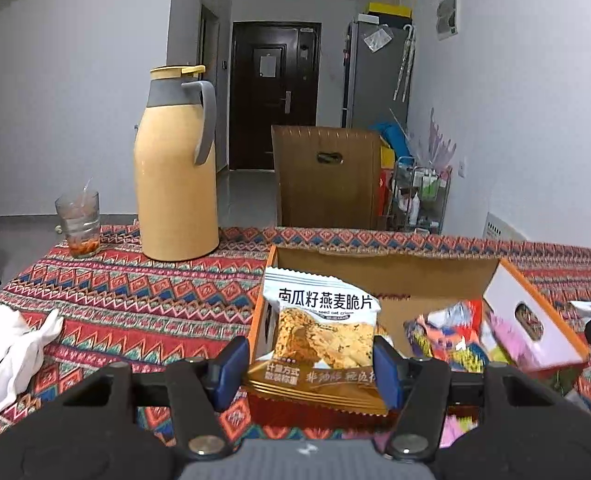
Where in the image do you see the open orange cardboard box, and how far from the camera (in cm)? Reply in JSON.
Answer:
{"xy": [534, 315], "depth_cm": 33.3}

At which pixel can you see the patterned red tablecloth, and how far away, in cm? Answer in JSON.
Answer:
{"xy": [129, 283], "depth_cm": 46.7}

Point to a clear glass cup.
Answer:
(78, 222)

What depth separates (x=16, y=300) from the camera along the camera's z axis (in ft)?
1.29

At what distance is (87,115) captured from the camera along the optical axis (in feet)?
7.80

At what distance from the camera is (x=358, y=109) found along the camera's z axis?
2819 millimetres

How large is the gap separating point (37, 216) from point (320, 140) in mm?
3039

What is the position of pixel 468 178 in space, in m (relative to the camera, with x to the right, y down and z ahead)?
(0.943, -0.347, 1.718)

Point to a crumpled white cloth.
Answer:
[4, 357]

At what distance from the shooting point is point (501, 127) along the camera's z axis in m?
1.37

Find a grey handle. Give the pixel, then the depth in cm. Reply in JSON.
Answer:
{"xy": [208, 120], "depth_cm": 45.7}

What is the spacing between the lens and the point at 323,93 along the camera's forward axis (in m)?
4.38

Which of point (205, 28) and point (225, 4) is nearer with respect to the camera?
point (205, 28)

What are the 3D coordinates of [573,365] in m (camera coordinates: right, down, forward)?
(0.254, 0.112, 0.226)

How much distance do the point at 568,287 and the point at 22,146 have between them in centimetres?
376.8

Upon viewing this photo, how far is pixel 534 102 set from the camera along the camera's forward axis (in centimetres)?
108.4

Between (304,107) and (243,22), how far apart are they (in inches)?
58.78

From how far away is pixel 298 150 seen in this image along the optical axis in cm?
112.6

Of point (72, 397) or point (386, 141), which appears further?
point (386, 141)

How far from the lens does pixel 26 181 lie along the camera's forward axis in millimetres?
2565

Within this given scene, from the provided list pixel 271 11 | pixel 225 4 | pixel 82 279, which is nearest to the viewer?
pixel 82 279

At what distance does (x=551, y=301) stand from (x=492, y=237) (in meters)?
1.10
